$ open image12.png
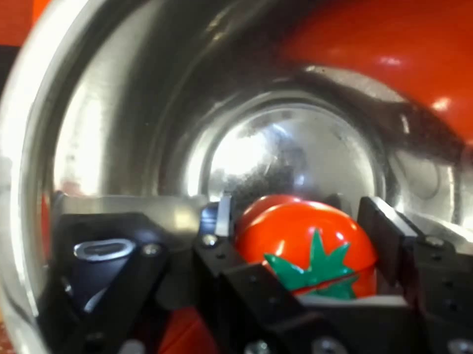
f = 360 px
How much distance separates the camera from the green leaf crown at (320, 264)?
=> 5.3 in
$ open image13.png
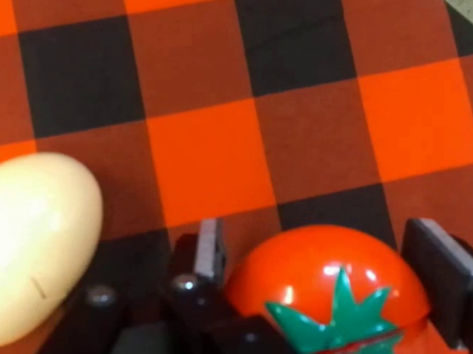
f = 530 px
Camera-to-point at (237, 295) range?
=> 5.7 in
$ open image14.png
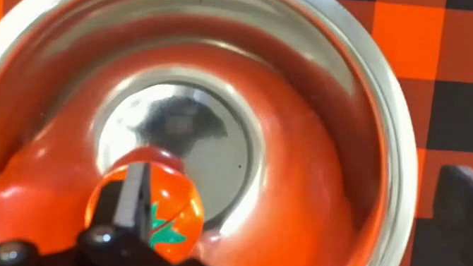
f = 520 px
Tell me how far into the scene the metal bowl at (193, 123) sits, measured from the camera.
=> 10.9 in
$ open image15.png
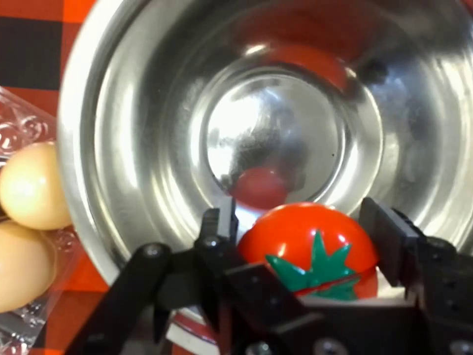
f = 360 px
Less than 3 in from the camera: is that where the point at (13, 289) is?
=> no
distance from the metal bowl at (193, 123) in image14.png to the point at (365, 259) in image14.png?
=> 4.3 in
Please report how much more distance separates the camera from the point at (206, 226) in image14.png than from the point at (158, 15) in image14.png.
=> 2.1 in
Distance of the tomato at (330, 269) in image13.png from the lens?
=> 5.6 in
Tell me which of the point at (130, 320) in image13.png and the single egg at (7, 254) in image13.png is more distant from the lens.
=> the single egg at (7, 254) in image13.png
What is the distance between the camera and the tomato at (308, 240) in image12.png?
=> 5.4 in
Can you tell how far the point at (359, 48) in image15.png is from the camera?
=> 7.8 in
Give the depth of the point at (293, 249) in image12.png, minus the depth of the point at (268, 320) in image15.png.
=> 2.0 in
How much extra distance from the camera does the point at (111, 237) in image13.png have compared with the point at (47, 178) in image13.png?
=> 1.2 in
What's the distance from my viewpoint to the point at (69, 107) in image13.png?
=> 7.6 in
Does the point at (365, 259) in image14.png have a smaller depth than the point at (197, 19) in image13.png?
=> no
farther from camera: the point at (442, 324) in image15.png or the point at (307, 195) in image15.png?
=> the point at (307, 195) in image15.png
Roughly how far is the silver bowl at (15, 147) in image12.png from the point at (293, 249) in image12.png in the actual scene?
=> 3.8 in
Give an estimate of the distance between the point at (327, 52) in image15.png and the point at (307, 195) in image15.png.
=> 3.3 in
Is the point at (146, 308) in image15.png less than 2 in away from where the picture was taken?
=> no
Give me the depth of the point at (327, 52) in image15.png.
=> 8.0 in
